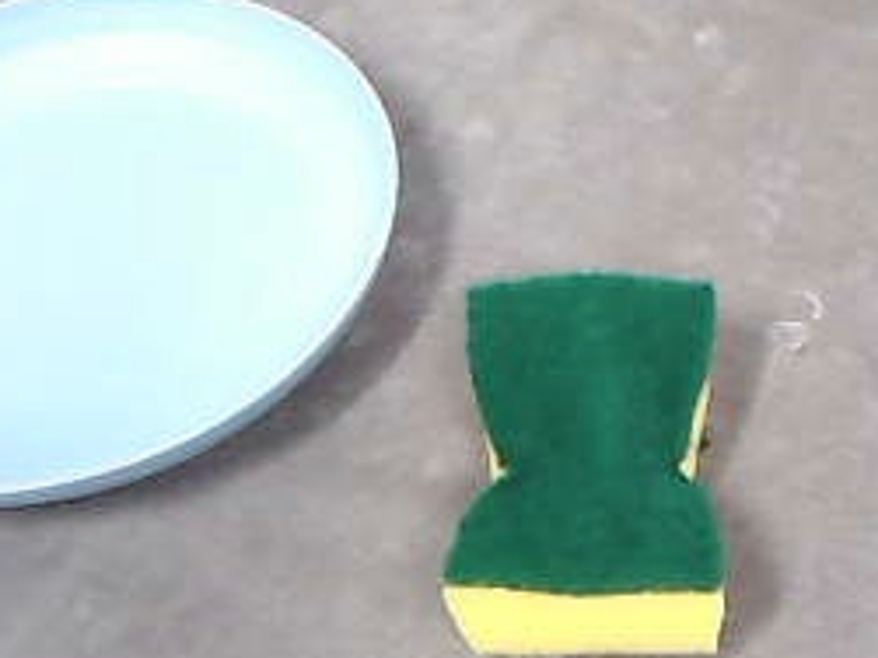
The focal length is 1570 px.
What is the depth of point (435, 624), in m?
0.403
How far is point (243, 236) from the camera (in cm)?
47.2
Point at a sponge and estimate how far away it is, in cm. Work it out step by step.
Location: (589, 463)
Edge pixels: (584, 274), (584, 652)
Span in pixels = 652 − 274 = 378 px
Actual span ≈ 10.0 cm
Distance from the camera = focal length × actual span ÷ span in pixels = 1570 × 10.0 ÷ 378 = 41.5 cm
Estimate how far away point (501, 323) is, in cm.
41.7
